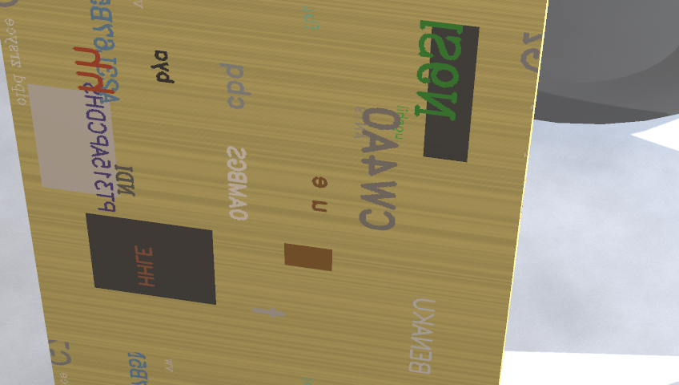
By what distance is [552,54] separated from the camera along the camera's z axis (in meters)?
0.891

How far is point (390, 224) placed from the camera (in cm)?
57.6

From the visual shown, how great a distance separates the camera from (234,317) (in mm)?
624

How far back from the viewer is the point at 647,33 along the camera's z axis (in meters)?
0.906

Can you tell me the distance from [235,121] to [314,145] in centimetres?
2.9

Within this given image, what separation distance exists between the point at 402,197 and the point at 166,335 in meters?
0.130

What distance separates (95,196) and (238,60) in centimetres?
9.1

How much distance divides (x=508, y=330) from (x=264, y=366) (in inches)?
5.82

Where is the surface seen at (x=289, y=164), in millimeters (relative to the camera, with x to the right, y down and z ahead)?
(-18, -10, 566)

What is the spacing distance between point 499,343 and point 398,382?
0.049 metres

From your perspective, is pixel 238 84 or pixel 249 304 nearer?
pixel 238 84

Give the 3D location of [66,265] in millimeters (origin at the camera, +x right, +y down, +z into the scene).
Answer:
(-107, 28, 622)

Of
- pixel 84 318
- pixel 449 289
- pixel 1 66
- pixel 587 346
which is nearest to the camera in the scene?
pixel 449 289

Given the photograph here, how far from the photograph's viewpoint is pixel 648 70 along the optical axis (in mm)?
879

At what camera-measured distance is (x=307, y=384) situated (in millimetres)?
643

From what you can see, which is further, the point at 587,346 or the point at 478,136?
the point at 587,346

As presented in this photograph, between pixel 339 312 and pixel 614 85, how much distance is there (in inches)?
12.34

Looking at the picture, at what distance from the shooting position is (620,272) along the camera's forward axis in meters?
0.770

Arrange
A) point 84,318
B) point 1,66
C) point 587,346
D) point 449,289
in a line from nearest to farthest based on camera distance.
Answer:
point 449,289
point 84,318
point 587,346
point 1,66

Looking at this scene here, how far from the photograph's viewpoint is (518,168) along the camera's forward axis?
1.797ft

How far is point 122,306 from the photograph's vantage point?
0.632m

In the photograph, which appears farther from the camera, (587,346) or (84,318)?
(587,346)

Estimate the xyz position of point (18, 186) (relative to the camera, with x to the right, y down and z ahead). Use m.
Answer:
(-0.163, -0.003, 0.809)
